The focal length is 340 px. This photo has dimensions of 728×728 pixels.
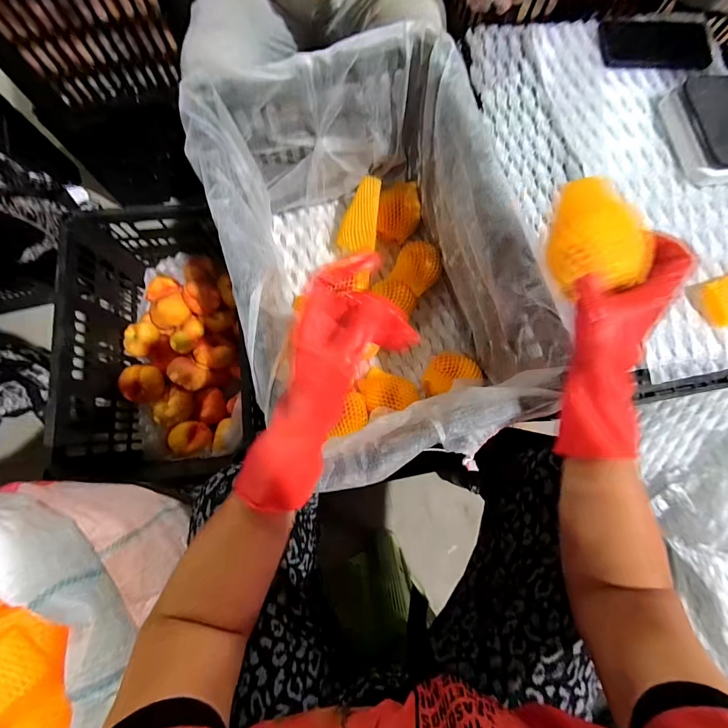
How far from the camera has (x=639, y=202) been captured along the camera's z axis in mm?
471

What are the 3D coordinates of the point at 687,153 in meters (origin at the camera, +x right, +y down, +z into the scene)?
(0.448, -0.291, 0.472)

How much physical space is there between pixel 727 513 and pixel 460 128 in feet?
2.885

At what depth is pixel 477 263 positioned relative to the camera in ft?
1.491

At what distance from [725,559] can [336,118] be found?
1098 mm

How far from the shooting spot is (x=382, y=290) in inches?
23.73

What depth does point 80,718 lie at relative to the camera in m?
0.264

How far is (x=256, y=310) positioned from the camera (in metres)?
0.371

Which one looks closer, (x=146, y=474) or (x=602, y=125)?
(x=602, y=125)

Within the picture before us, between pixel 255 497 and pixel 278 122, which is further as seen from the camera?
pixel 278 122

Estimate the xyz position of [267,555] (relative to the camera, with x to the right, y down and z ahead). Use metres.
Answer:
(-0.084, 0.166, 0.296)

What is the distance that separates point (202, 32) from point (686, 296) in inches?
30.89

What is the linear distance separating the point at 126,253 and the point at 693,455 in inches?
54.73

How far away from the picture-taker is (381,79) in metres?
0.476

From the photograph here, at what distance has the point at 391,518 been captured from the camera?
822 millimetres

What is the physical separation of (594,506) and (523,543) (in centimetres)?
9.7

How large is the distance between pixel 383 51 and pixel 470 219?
0.809 feet

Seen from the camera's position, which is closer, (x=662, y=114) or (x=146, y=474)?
(x=662, y=114)

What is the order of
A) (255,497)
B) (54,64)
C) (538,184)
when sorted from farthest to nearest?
(54,64)
(538,184)
(255,497)

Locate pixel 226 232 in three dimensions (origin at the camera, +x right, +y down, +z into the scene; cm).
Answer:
(-15.4, -14.8, 38.2)

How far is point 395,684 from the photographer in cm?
35.8

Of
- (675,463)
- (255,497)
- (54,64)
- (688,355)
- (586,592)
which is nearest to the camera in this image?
(255,497)

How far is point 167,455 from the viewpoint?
0.770 metres
